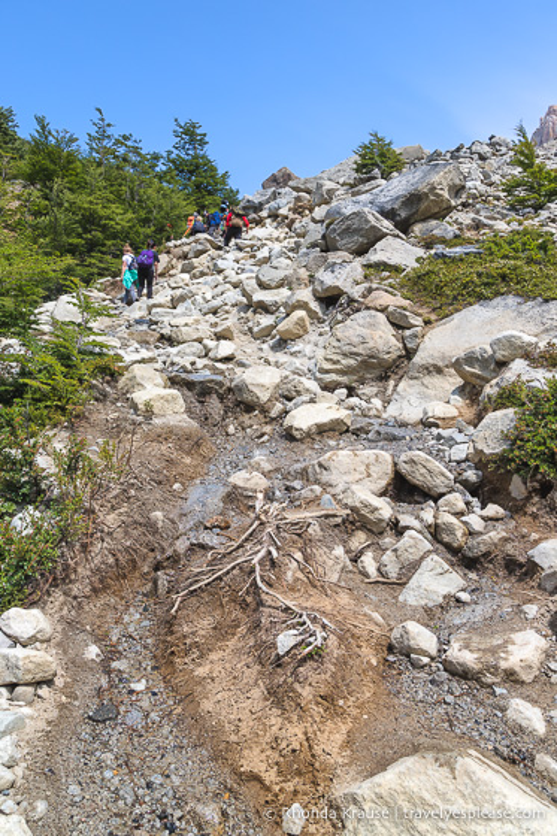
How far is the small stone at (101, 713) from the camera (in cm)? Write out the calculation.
Endpoints: (88, 714), (118, 714)
Real span ≈ 24.5 cm
Apparent span = 118 − 88 = 30 px
Focal length ≈ 530 px
Depth = focal length × real span ÷ apparent span = 530 × 24.5 ÷ 30 = 432.8 cm
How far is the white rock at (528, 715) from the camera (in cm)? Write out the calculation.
Endpoints: (506, 706), (546, 728)
Real span ≈ 32.2 cm
Apparent span = √((546 − 506)² + (728 − 706)²) = 46 px
Depth = focal length × real span ÷ apparent span = 530 × 32.2 ÷ 46 = 371.0 cm
